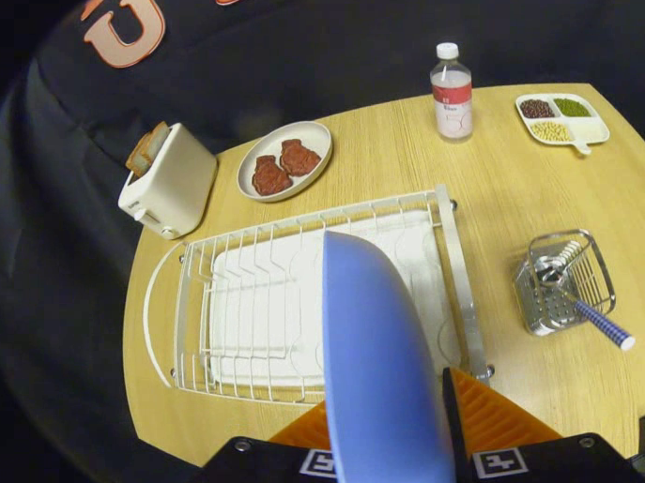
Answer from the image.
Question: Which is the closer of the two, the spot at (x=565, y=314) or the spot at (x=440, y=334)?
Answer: The spot at (x=565, y=314)

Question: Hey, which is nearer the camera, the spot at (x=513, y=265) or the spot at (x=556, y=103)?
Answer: The spot at (x=513, y=265)

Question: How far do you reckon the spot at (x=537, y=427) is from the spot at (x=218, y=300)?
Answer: About 45.6 cm

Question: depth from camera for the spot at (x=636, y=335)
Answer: About 19.7 cm

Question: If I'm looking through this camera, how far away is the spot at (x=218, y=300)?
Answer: About 45.7 cm

